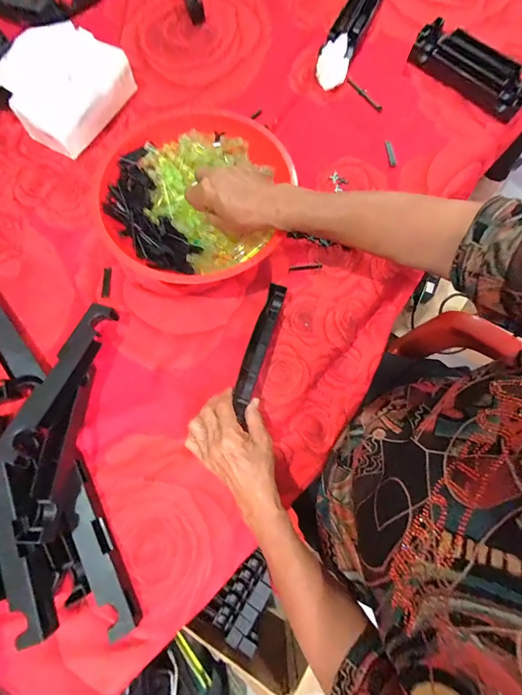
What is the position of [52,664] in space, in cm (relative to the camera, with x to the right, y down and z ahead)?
(-22.1, 33.7, 33.9)

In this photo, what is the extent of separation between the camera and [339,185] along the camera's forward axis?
51.6 centimetres

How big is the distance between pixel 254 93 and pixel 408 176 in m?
0.284

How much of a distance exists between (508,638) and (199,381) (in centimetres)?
34.1

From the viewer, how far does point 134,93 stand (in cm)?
54.3

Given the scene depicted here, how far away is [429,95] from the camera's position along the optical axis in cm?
56.4

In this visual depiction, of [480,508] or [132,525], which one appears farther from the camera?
[132,525]

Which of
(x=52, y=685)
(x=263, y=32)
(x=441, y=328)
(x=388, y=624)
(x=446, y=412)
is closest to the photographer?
(x=388, y=624)

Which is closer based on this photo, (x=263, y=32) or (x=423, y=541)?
(x=423, y=541)

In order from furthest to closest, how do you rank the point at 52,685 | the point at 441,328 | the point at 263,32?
the point at 263,32
the point at 441,328
the point at 52,685

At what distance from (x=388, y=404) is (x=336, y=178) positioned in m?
0.353

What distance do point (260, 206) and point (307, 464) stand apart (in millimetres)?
319

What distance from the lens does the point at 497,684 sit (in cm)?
15.9

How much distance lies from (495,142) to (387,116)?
7.04 inches

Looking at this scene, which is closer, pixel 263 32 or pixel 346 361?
pixel 346 361

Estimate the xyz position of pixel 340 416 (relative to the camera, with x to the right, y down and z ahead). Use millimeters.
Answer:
(110, 98, 457)

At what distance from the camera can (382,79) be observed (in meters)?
0.565

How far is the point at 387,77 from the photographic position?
1.860ft

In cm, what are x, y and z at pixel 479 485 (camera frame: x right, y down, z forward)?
(14.4, 9.1, 21.6)

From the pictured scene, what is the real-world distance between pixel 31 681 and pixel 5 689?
0.100 feet

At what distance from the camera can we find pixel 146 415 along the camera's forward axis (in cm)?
40.3

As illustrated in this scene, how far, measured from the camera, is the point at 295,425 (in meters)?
0.434

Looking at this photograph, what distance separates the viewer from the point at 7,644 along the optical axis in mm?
343
